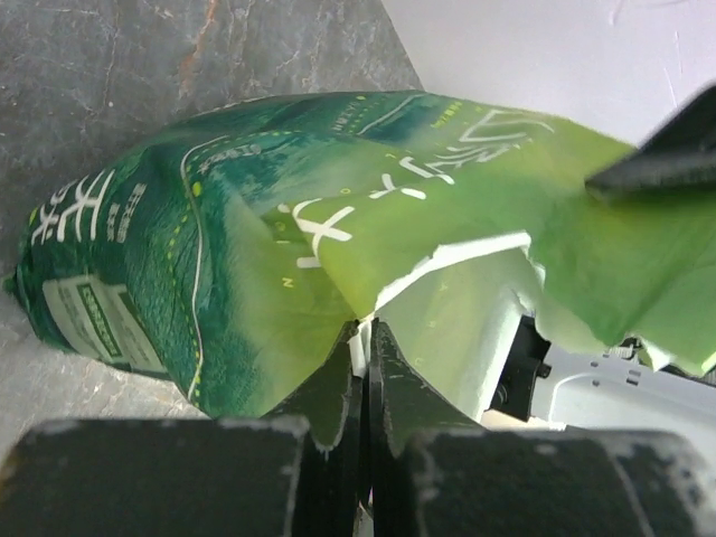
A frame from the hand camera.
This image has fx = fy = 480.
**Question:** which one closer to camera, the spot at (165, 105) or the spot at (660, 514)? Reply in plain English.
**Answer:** The spot at (660, 514).

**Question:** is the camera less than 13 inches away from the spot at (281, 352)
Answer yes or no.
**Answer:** Yes.

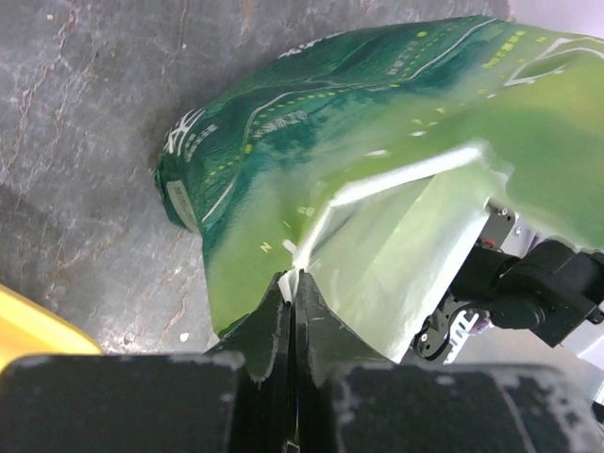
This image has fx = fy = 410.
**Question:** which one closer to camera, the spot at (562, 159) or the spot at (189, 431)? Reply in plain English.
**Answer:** The spot at (189, 431).

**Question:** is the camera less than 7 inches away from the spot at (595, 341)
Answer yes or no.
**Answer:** No.

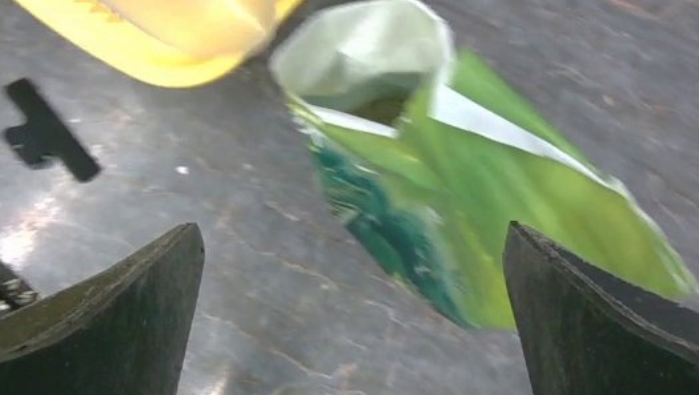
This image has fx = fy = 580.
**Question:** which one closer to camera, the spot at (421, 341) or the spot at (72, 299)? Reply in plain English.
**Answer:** The spot at (72, 299).

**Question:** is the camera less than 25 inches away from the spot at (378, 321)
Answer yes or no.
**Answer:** Yes.

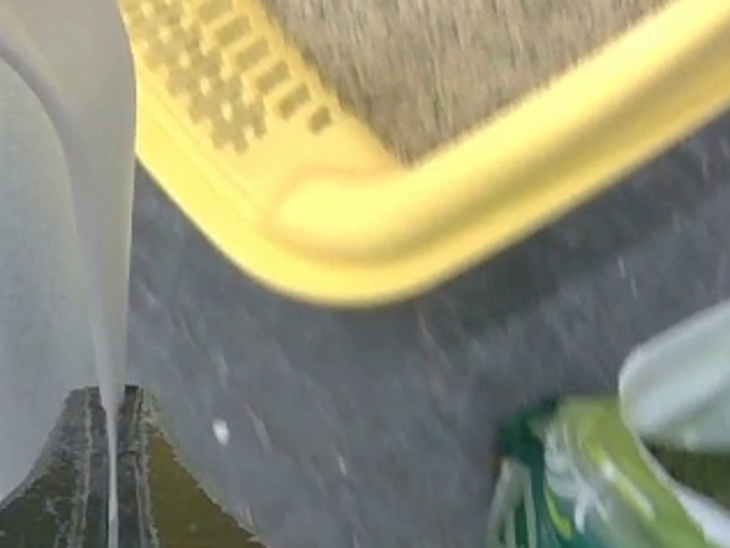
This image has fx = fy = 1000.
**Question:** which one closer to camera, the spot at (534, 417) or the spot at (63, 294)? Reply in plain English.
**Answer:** The spot at (63, 294).

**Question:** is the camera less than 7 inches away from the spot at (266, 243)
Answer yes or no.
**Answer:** No.

